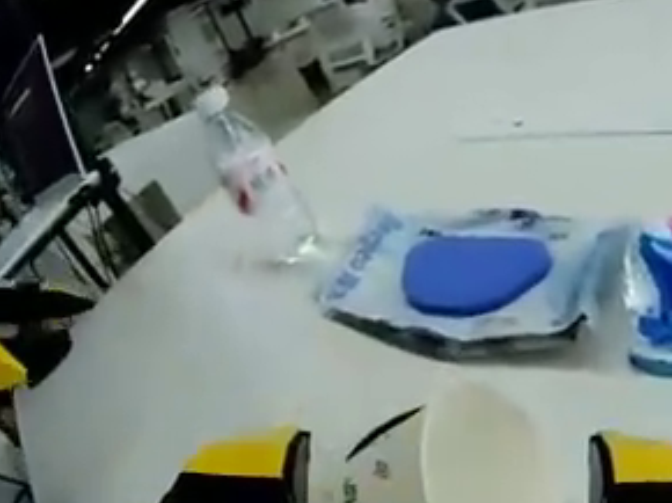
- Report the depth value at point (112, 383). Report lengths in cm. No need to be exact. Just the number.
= 46
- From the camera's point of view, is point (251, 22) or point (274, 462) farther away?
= point (251, 22)
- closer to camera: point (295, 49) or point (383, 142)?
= point (383, 142)
